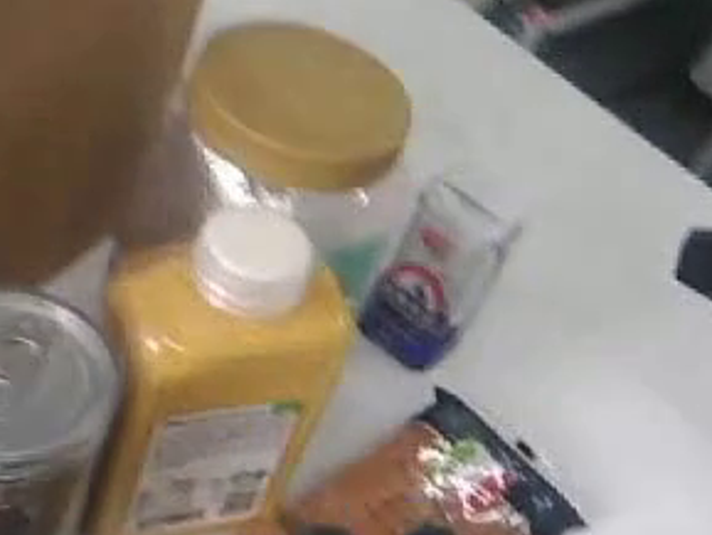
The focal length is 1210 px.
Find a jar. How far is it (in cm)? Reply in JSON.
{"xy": [296, 117], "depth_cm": 47.5}
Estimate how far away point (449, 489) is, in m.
0.536
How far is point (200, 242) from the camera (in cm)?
41.6
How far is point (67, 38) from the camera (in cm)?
46.1
